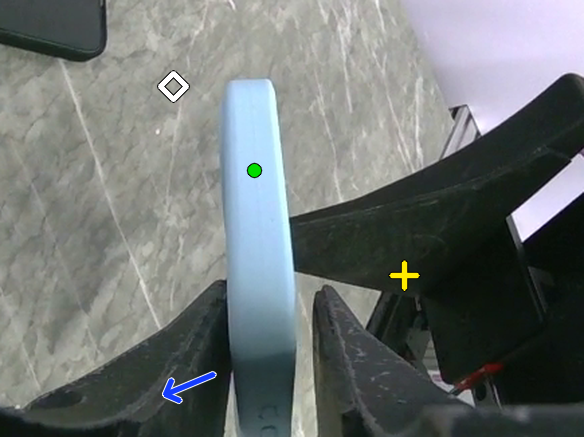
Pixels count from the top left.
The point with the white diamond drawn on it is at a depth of 37.2 cm.
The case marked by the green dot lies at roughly 11.7 cm from the camera.
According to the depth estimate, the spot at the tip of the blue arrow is 7.7 cm from the camera.
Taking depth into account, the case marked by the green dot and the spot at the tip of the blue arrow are 5.2 cm apart.
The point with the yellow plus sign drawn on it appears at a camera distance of 21.6 cm.
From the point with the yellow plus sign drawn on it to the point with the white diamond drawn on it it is 22.3 cm.
